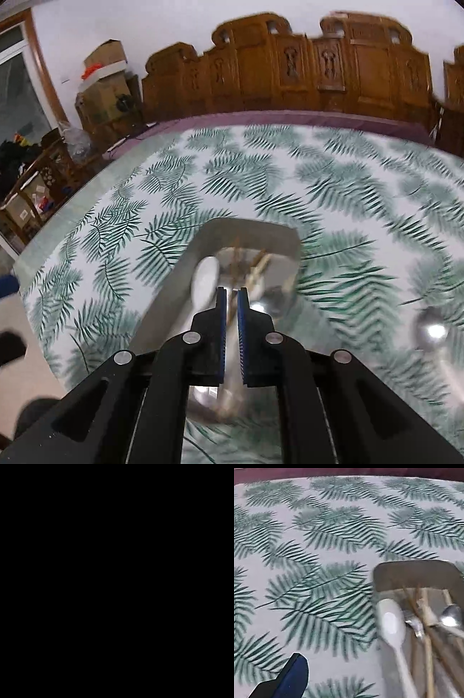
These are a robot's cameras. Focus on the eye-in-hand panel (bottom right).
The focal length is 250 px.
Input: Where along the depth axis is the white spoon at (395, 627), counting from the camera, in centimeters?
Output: 30.7 cm.
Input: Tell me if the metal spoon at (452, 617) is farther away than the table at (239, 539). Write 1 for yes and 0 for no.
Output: 0
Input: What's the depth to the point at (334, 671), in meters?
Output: 0.284 m.
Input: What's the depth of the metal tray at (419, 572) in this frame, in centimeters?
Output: 34.9 cm.
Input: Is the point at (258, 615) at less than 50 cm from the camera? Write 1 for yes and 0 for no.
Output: 1
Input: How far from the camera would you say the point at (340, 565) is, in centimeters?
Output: 42.2 cm.
